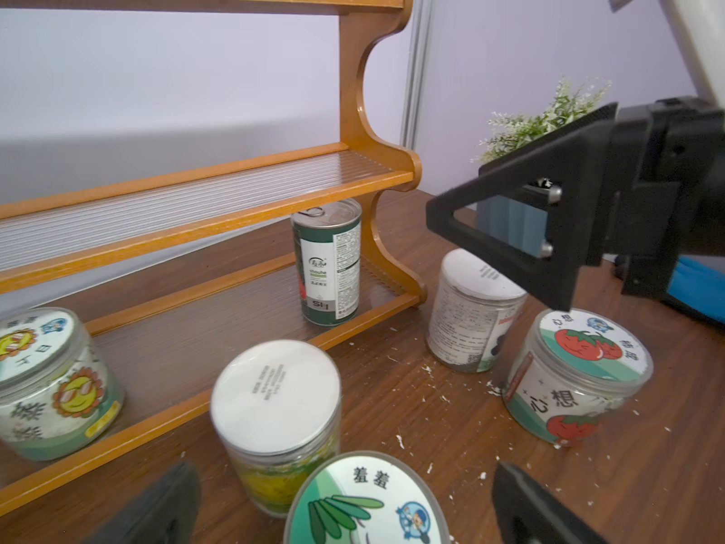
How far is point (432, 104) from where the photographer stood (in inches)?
28.98

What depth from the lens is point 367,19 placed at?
0.32 meters

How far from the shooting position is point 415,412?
290mm

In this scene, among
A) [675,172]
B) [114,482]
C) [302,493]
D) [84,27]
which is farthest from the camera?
[84,27]

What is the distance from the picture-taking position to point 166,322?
354mm

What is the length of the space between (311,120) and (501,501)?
0.64m

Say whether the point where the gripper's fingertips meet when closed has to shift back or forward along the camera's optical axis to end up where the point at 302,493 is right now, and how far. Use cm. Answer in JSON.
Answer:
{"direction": "forward", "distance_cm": 6.0}

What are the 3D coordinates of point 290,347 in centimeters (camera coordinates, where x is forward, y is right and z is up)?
(22.0, -5.4, -5.3)

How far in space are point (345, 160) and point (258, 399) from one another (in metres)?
0.29

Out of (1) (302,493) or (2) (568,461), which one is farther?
(2) (568,461)

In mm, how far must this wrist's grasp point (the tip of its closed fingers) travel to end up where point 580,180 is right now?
126

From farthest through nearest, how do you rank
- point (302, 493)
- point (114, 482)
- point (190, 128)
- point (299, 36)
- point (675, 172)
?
1. point (299, 36)
2. point (190, 128)
3. point (114, 482)
4. point (302, 493)
5. point (675, 172)

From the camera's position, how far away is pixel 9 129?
34.1 centimetres

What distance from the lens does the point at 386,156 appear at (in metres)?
0.36

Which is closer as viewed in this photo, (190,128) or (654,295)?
(654,295)

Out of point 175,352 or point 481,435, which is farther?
point 175,352

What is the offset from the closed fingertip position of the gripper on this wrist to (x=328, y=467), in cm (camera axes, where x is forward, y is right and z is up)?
(7.1, -1.3, -4.4)

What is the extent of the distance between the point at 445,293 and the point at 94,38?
1.631 feet

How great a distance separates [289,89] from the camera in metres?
0.56

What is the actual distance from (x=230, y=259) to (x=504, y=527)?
48.5cm

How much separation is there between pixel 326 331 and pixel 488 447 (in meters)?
0.19

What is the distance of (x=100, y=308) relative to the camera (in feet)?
1.24

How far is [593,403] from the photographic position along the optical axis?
0.24 metres

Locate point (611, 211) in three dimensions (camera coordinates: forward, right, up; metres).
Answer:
(0.121, 0.090, 0.020)

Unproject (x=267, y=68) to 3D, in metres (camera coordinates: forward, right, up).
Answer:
(0.516, -0.158, 0.310)

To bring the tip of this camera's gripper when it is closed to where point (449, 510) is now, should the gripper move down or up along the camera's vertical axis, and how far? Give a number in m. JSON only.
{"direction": "down", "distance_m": 0.115}

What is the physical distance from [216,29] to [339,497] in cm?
56.0
